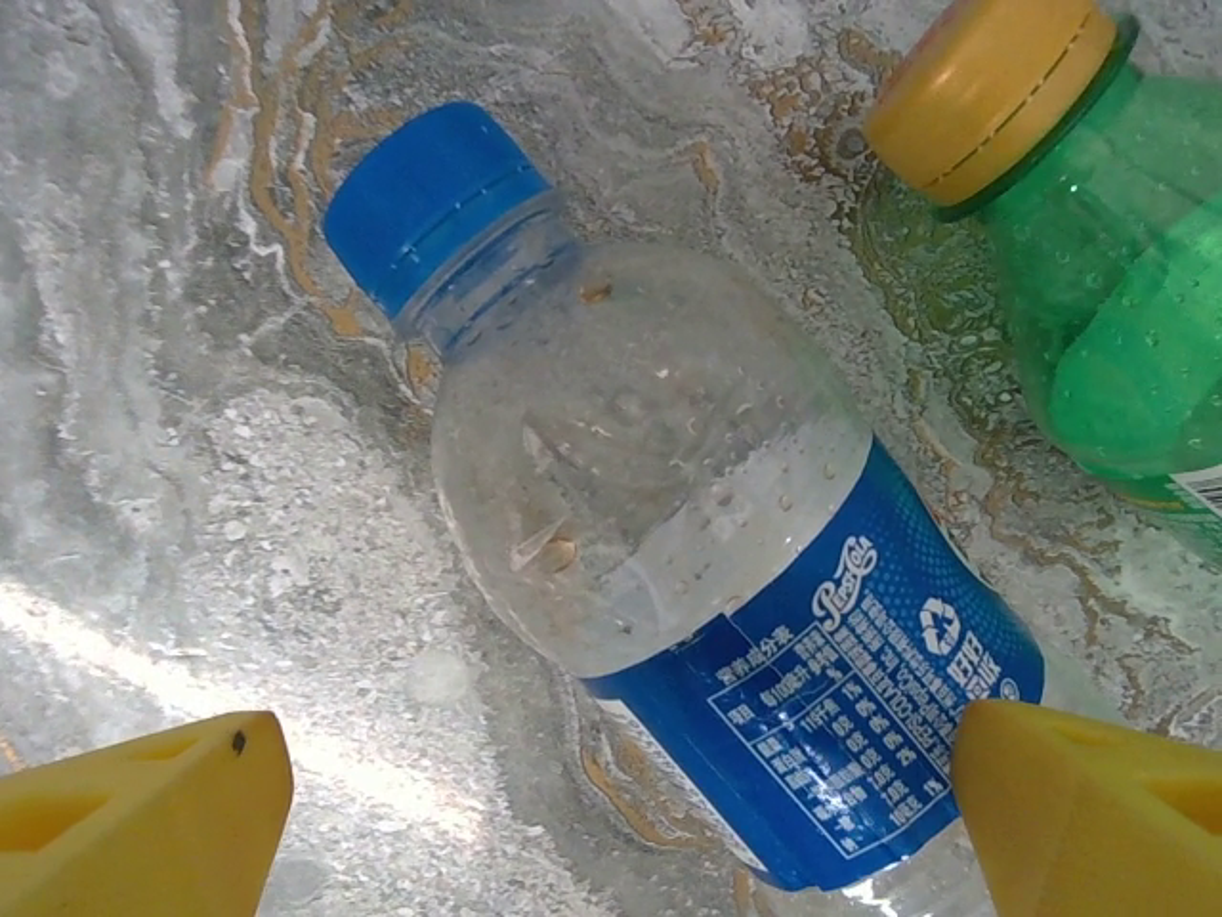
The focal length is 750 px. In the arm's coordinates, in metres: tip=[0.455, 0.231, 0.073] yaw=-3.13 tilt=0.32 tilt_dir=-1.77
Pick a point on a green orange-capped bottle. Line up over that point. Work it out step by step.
Green orange-capped bottle: at (1020, 119)
Where the gripper would land: (617, 715)
Error right in the image ≈ 0.053 m
Error up in the image ≈ 0.077 m
Image right, in the arm's axes = (cos(yaw), sin(yaw)) = (cos(-3.13), sin(-3.13)) = (-1.000, -0.012)
Image up, in the arm's axes = (-sin(yaw), cos(yaw)) = (0.012, -1.000)
Move = error right × image right + error up × image up = 0.053 × (-1.000, -0.012) + 0.077 × (0.012, -1.000) = (-0.052, -0.078) m
New position = tip + move = (0.455, 0.231) + (-0.052, -0.078) = (0.403, 0.153) m
Length of the move = √((-0.052)² + (-0.078)²) = 0.094 m
Lined up to begin with (within 0.02 m)? 0.094 ≥ 0.02, so no
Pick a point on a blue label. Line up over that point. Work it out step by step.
Blue label: at (808, 711)
Where the gripper would land: (617, 715)
Error right in the image ≈ 0.023 m
Error up in the image ≈ 0.003 m
Image right, in the arm's axes = (cos(yaw), sin(yaw)) = (cos(-3.13), sin(-3.13)) = (-1.000, -0.012)
Image up, in the arm's axes = (-sin(yaw), cos(yaw)) = (0.012, -1.000)
Move = error right × image right + error up × image up = 0.023 × (-1.000, -0.012) + 0.003 × (0.012, -1.000) = (-0.023, -0.003) m
New position = tip + move = (0.455, 0.231) + (-0.023, -0.003) = (0.432, 0.228) m
Length of the move = √((-0.023)² + (-0.003)²) = 0.023 m
Lined up to begin with (within 0.02 m)? 0.023 ≥ 0.02, so no
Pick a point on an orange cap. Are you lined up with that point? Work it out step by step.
Orange cap: at (999, 67)
Where the gripper would land: (617, 715)
Error right in the image ≈ 0.049 m
Error up in the image ≈ 0.083 m
Image right, in the arm's axes = (cos(yaw), sin(yaw)) = (cos(-3.13), sin(-3.13)) = (-1.000, -0.012)
Image up, in the arm's axes = (-sin(yaw), cos(yaw)) = (0.012, -1.000)
Move = error right × image right + error up × image up = 0.049 × (-1.000, -0.012) + 0.083 × (0.012, -1.000) = (-0.048, -0.084) m
New position = tip + move = (0.455, 0.231) + (-0.048, -0.084) = (0.407, 0.147) m
Length of the move = √((-0.048)² + (-0.084)²) = 0.097 m
Lined up (within 0.02 m)? 0.097 ≥ 0.02, so no
